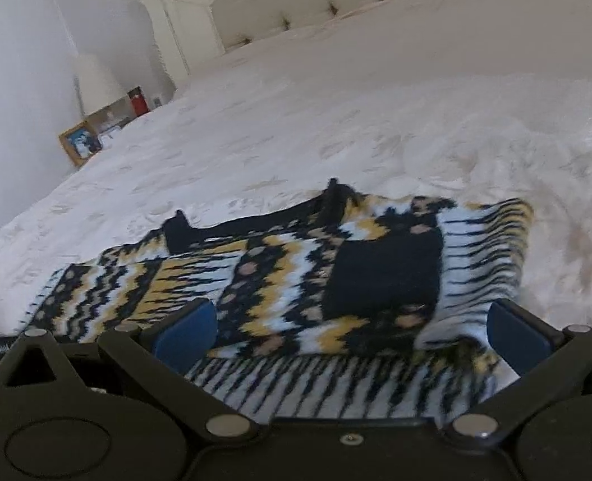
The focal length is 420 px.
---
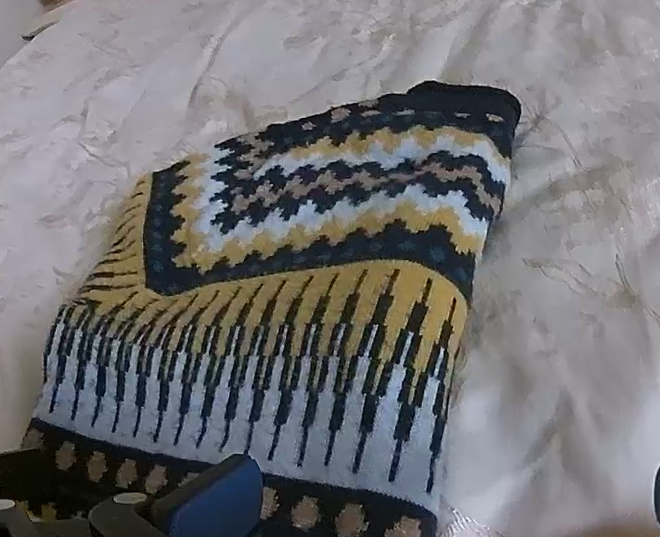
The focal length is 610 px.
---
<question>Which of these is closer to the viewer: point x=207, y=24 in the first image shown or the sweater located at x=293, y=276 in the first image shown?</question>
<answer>The sweater located at x=293, y=276 in the first image shown.</answer>
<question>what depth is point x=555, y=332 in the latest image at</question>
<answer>8.8 inches.</answer>
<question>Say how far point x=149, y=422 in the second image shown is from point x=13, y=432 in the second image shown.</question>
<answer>5.7 inches.</answer>
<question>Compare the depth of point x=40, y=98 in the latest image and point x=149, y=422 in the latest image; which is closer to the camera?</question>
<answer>Point x=149, y=422 in the latest image.</answer>
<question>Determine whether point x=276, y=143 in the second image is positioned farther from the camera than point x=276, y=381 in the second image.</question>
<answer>Yes.</answer>
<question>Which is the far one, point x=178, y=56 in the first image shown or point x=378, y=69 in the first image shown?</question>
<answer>Point x=178, y=56 in the first image shown.</answer>
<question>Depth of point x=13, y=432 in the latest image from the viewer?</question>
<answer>12.4 inches.</answer>
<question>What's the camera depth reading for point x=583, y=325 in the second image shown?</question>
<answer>8.7 inches.</answer>
